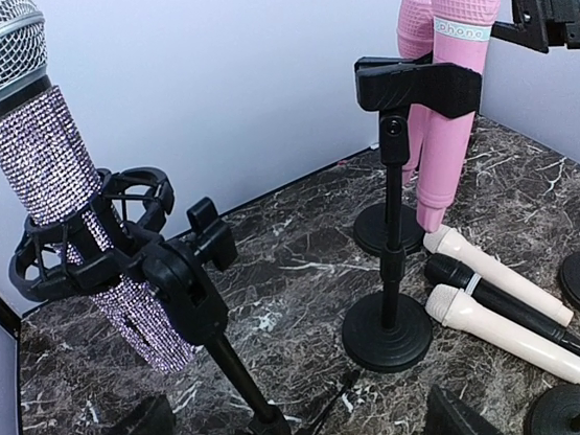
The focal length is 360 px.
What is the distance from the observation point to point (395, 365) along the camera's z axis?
35.8 centimetres

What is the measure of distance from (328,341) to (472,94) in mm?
322

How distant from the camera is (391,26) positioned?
2.079 feet

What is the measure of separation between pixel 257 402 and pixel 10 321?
0.62 metres

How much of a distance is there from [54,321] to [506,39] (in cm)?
68.8

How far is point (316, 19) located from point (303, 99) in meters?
0.15

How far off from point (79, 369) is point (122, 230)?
15.71 inches

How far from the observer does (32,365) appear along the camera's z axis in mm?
429

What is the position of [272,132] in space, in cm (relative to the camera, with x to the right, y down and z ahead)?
(-3.2, -15.3, 63.5)

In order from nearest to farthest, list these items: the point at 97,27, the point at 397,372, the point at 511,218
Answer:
the point at 397,372, the point at 97,27, the point at 511,218

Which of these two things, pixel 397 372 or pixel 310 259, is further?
pixel 310 259

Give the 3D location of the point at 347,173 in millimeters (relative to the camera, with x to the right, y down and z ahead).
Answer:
(109, -85, 676)

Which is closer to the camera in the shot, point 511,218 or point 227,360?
point 227,360

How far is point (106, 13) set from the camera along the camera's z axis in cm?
39.6

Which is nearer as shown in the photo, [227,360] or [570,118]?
[227,360]

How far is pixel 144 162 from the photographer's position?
1.785ft

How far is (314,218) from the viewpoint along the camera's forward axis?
23.26 inches

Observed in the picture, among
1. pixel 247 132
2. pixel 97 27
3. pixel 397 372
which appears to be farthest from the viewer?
pixel 247 132

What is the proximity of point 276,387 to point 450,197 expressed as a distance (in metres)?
0.28

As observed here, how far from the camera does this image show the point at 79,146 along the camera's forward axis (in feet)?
0.46

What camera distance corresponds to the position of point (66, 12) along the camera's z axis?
0.37 m

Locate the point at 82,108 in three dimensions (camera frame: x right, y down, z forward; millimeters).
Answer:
(-304, -161, 448)

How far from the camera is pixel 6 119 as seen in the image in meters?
0.11
